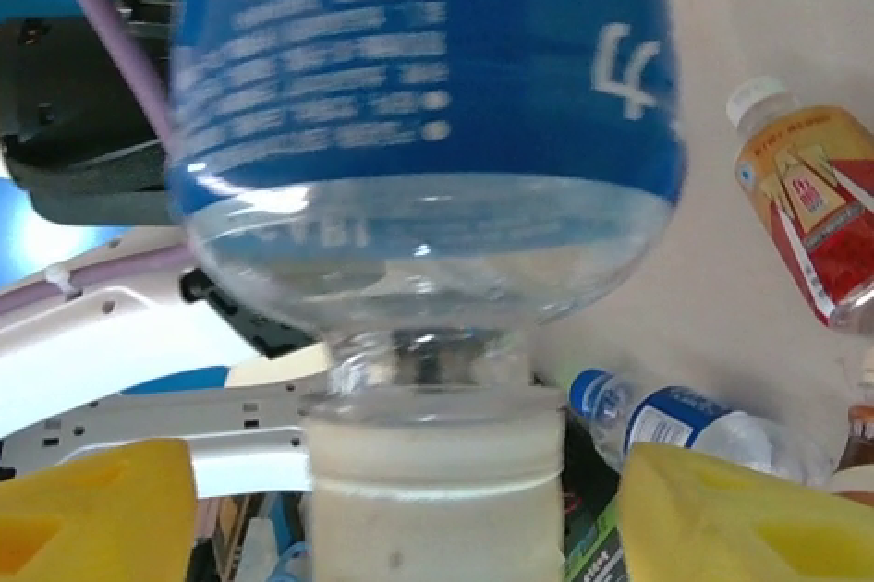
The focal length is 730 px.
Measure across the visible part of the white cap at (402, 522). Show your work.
Real size ~ 2.8 cm
Edges: (308, 525), (559, 517)
Apparent size = sqrt((559 - 308)**2 + (525 - 517)**2) = 251 px
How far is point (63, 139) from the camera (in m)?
0.221
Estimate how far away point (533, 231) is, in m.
0.068
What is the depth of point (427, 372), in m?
0.075
